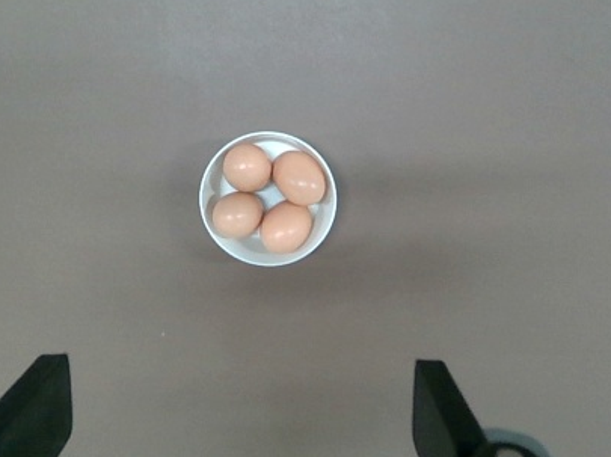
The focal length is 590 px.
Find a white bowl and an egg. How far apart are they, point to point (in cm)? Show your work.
White bowl: at (246, 249), depth ≈ 52.0 cm
Egg: at (297, 174), depth ≈ 50.4 cm
Gap in the image plane ≈ 8.1 cm
Depth gap = 52.0 − 50.4 = 1.6 cm
Distance = √(gap in the image plane² + depth gap²) = √(8.1² + 1.6²) = 8.3 cm
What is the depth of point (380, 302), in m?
0.563
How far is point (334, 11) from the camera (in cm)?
52.9
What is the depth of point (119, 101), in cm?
54.6
